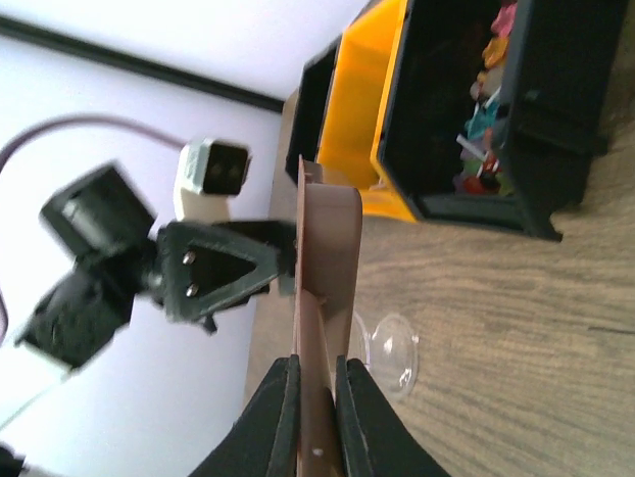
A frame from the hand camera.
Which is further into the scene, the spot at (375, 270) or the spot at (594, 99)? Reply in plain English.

Out of the spot at (375, 270) and the spot at (594, 99), the one further from the camera is the spot at (375, 270).

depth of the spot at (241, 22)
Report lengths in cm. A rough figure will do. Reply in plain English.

The spot at (241, 22) sits 68 cm from the camera.

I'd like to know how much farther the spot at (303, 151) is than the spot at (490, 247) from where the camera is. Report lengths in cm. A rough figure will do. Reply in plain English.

The spot at (303, 151) is farther from the camera than the spot at (490, 247) by 24 cm.

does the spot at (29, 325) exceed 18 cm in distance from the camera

Yes.

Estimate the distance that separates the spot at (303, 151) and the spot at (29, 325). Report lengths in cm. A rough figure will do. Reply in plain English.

The Euclidean distance from the spot at (303, 151) to the spot at (29, 325) measures 35 cm.

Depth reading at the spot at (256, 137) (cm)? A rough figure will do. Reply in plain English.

The camera is separated from the spot at (256, 137) by 93 cm.

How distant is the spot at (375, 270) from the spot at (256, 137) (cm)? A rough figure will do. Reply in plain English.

In the real scene, the spot at (256, 137) and the spot at (375, 270) are separated by 60 cm, point to point.

